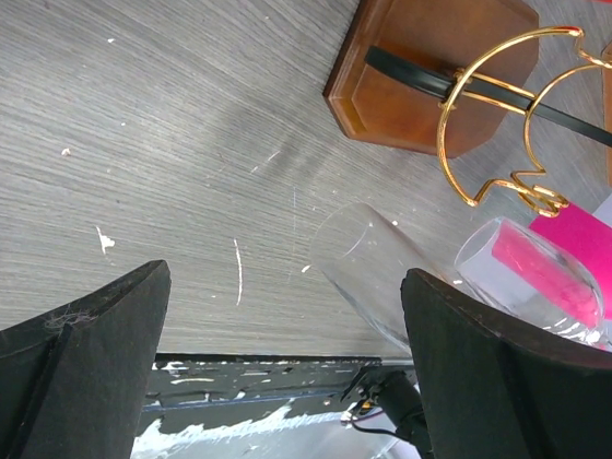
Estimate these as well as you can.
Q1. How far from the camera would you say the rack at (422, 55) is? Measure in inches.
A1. 12.0

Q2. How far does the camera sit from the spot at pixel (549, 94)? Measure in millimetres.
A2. 460

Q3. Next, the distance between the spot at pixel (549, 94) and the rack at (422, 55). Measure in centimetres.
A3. 23.6

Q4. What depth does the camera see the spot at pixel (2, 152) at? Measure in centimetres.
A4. 21.1

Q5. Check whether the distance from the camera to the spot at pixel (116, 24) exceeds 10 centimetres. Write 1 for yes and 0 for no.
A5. 1

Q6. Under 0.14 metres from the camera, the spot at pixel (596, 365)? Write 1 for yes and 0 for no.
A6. 1

